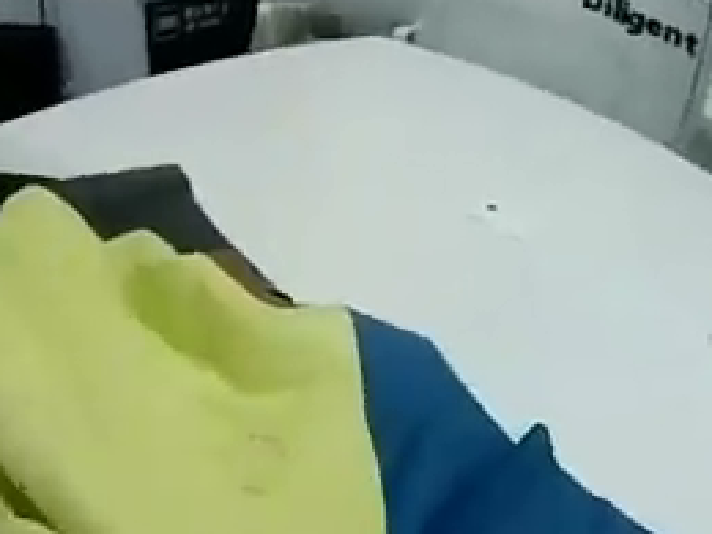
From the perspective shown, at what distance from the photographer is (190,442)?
9.41 inches

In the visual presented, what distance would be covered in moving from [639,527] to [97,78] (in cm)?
240.7

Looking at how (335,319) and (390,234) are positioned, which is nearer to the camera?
(335,319)

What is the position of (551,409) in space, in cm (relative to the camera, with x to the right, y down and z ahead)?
(11.6, 7.4, 31.5)

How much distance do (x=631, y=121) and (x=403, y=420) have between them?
0.981 metres

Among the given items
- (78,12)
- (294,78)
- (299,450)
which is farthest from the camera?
(78,12)

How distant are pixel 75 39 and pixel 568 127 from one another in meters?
2.063

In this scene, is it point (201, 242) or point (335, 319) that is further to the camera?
point (201, 242)

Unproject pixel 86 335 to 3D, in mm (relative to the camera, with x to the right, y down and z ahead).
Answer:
(-129, 31, 254)

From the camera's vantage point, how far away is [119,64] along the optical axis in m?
2.065

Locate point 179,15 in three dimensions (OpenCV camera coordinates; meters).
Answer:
(-0.606, -1.008, 2.039)

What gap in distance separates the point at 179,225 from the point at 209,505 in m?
0.220

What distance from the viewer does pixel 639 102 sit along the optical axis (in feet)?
3.281

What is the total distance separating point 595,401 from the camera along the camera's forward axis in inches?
12.97

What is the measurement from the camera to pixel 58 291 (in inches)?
10.34

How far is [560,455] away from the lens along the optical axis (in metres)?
0.287

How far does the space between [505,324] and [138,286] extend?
229mm

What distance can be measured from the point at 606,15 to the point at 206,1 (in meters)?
1.688

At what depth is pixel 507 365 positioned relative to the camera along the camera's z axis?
0.338 meters

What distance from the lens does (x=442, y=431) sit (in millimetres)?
277

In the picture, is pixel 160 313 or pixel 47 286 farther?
pixel 160 313

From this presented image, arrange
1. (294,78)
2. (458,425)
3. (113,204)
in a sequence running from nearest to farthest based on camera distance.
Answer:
(458,425)
(113,204)
(294,78)

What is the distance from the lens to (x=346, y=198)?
477 millimetres
